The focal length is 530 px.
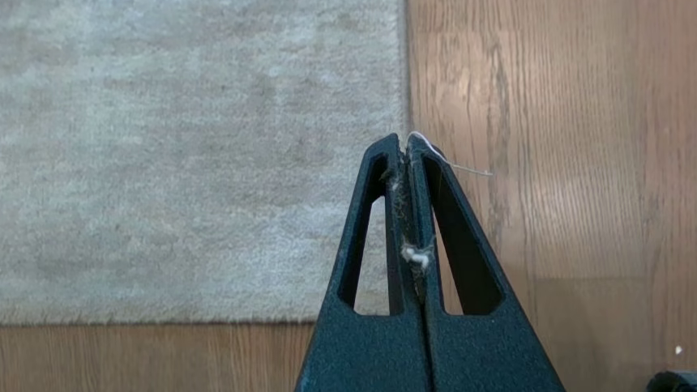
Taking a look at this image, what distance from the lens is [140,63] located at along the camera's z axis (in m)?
0.638

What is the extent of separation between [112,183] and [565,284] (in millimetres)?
546

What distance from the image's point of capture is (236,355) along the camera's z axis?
2.032 feet

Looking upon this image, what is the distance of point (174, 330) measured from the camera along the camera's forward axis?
0.624 metres

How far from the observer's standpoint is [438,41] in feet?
2.082

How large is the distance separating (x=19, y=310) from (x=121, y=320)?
0.126 metres

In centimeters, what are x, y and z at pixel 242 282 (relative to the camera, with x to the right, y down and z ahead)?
(-12.0, 9.8, 60.7)

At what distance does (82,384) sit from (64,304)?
9.6cm

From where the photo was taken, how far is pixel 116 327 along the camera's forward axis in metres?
0.628

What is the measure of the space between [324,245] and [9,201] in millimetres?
386

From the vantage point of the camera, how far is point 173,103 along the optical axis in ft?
2.076

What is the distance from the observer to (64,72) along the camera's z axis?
2.107 feet

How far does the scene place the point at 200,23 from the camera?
25.10 inches

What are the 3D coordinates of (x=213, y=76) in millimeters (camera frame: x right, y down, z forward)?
(-162, -144, 632)

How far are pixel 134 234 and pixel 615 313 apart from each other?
56.7 centimetres

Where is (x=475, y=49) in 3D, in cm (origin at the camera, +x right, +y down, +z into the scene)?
(15.4, -17.8, 63.2)

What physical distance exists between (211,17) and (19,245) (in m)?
0.357

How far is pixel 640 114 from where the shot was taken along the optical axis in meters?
0.617
